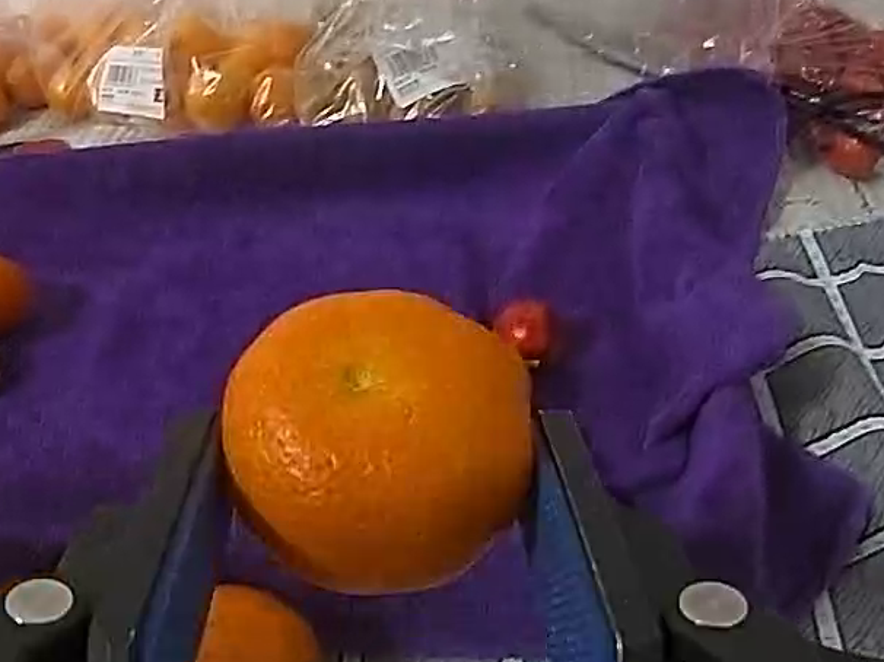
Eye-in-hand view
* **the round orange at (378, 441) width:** 3.8 centimeters
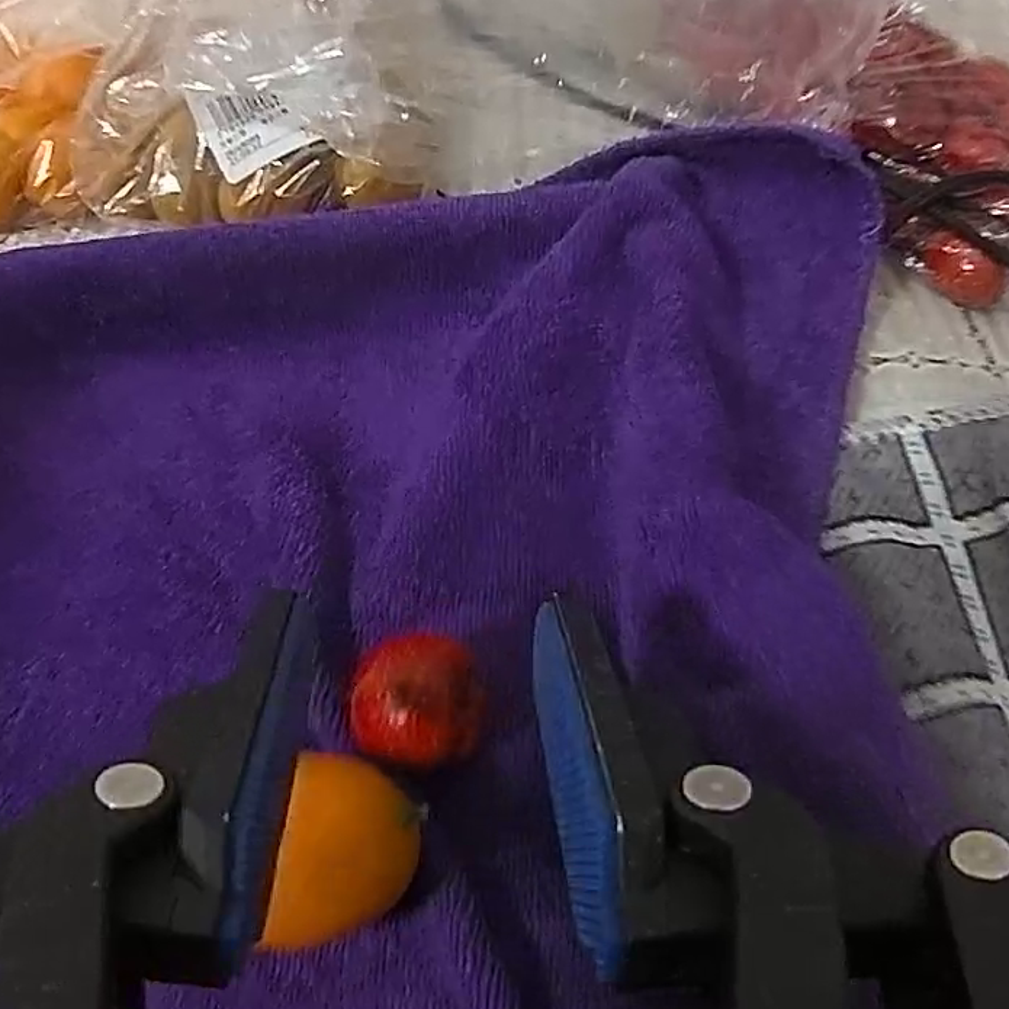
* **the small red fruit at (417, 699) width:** 2.3 centimeters
